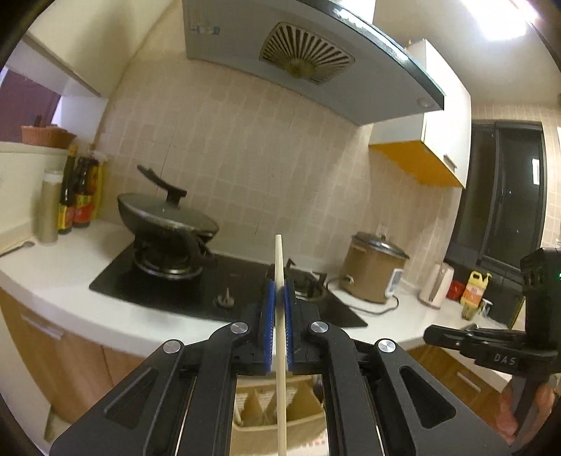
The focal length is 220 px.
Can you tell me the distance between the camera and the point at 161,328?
310mm

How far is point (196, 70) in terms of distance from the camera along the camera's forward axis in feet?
2.156

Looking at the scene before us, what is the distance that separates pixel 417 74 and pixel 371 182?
0.668m

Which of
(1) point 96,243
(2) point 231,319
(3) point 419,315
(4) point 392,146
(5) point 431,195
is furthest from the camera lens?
(5) point 431,195

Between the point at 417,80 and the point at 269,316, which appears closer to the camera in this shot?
the point at 269,316

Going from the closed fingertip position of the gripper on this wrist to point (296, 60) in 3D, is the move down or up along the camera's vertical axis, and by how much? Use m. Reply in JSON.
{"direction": "up", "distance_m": 0.619}

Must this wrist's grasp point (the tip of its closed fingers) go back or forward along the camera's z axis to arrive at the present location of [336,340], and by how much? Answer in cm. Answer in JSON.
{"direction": "back", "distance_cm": 5.7}

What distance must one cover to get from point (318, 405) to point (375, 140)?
3.589ft

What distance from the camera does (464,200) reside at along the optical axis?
1.169 meters

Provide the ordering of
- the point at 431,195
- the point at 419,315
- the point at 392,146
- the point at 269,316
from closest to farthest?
the point at 269,316
the point at 419,315
the point at 392,146
the point at 431,195

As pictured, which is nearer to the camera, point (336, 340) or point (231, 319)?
point (336, 340)

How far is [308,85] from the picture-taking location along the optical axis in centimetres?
76.6

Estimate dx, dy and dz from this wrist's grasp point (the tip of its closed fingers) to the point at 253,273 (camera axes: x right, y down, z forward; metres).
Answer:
(-0.089, 0.104, 0.585)

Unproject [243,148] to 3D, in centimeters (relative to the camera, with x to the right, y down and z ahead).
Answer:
(-14.9, -33.8, 81.4)

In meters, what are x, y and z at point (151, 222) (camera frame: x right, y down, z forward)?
(-0.274, -0.021, 0.401)

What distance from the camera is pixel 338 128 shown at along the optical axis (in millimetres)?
917

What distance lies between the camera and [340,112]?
0.882 metres

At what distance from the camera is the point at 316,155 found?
0.917m

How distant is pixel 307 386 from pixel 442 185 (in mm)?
1319

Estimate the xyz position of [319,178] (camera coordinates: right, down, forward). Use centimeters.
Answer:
(18.1, -24.7, 94.9)

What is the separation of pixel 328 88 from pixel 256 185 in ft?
1.698

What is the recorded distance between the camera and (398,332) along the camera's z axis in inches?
22.06

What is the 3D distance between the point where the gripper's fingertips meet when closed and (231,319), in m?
0.338

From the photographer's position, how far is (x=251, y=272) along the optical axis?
0.719 meters

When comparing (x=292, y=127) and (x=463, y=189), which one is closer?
(x=292, y=127)

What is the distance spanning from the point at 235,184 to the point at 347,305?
0.622 metres

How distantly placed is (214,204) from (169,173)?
0.225 m
